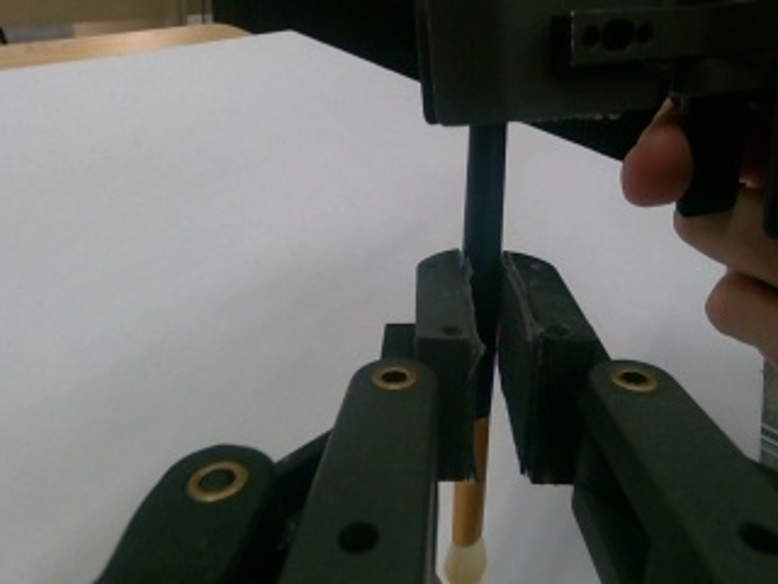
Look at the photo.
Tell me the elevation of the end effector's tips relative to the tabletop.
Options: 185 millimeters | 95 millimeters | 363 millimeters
95 millimeters

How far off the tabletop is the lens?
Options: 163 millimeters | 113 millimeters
163 millimeters

